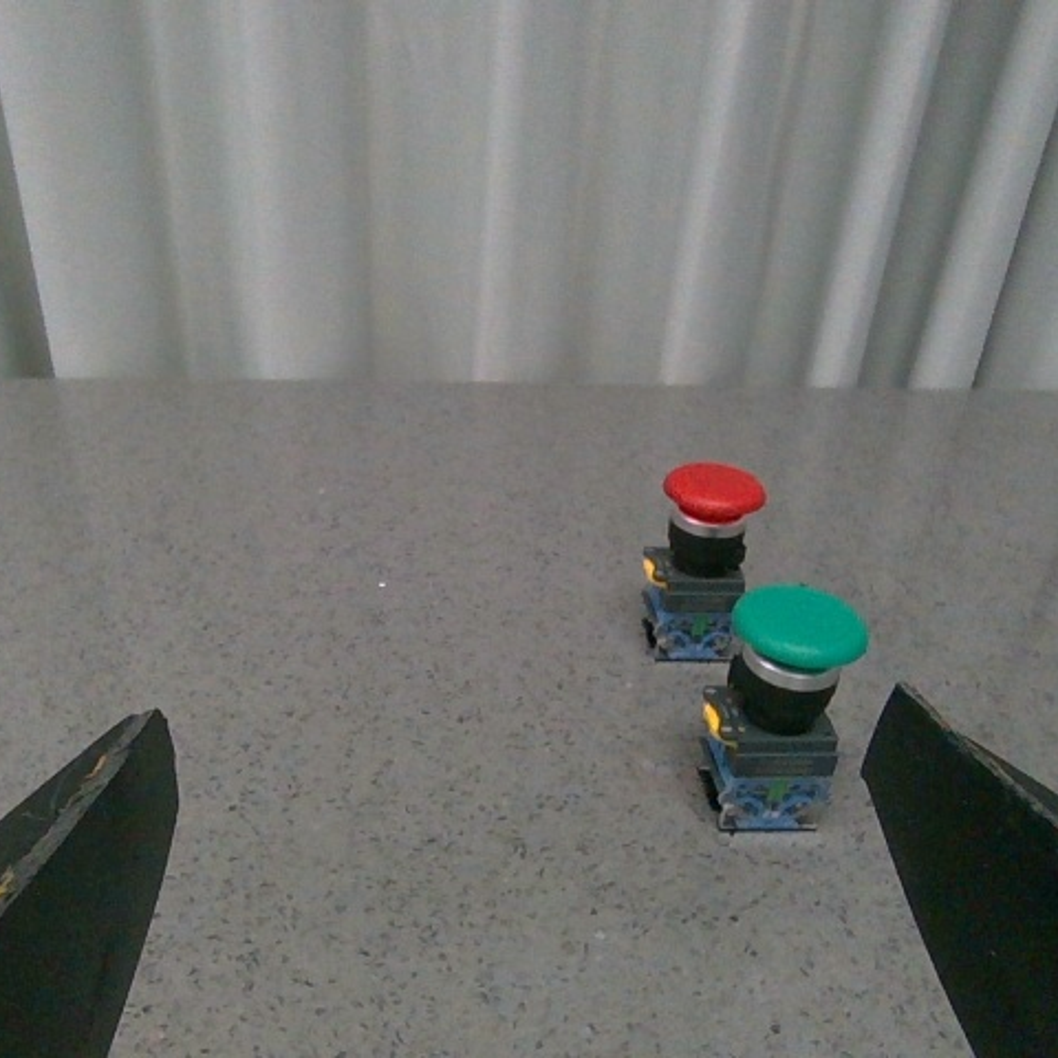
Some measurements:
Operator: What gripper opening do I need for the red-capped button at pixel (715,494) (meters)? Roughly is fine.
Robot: 0.04 meters
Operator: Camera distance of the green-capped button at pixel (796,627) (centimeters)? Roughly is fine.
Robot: 26 centimeters
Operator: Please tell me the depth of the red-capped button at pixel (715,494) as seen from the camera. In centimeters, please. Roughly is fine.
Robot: 33 centimeters
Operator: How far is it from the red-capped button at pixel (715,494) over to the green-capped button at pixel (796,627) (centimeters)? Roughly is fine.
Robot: 9 centimeters
